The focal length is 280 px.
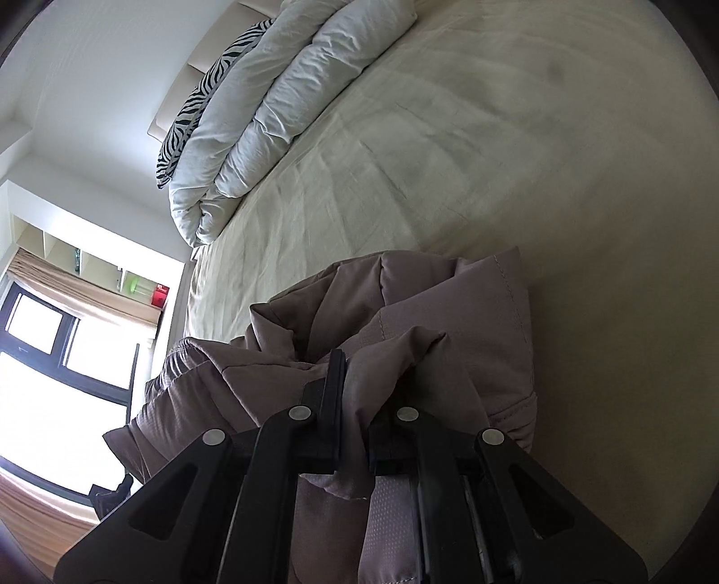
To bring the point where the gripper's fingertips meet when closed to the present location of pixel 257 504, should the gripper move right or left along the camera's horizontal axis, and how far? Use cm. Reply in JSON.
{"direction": "left", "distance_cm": 2.1}

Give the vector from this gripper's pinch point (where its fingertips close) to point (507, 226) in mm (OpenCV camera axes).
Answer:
(103, -77, 32)

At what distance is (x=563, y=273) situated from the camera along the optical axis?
0.124 metres

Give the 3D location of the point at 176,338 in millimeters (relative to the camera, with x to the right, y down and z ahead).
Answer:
(-1010, 296, 1356)

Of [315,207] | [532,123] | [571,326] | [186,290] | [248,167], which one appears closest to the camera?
[571,326]

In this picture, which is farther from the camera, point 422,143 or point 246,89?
point 246,89

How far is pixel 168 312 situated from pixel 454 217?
1969 mm

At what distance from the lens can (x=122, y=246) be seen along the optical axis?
4.725ft

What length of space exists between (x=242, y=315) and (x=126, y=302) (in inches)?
86.56

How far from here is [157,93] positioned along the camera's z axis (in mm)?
1063

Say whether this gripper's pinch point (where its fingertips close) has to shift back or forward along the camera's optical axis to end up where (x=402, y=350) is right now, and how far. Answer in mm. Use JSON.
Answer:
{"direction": "back", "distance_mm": 27}

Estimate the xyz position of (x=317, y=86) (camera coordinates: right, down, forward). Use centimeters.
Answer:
(-7.7, -44.7, 49.5)

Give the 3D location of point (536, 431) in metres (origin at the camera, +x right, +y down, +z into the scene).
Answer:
(0.097, 0.075, 0.107)

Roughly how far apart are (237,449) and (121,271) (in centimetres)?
251.7

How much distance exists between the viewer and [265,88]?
51.3cm

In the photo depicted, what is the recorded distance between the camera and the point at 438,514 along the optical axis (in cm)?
4.2

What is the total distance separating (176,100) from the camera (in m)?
1.063

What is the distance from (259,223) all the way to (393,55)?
1.482ft

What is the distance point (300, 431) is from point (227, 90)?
724mm

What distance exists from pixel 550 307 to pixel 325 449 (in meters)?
0.136

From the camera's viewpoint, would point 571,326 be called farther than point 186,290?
No

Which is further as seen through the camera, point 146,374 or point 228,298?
point 146,374

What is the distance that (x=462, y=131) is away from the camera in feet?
0.712

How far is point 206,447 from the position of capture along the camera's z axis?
61 millimetres

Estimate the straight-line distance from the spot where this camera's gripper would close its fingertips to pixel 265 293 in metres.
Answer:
0.296

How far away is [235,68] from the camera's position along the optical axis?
46.5 cm

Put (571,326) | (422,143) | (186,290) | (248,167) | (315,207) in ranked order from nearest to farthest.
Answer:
(571,326) → (422,143) → (315,207) → (248,167) → (186,290)
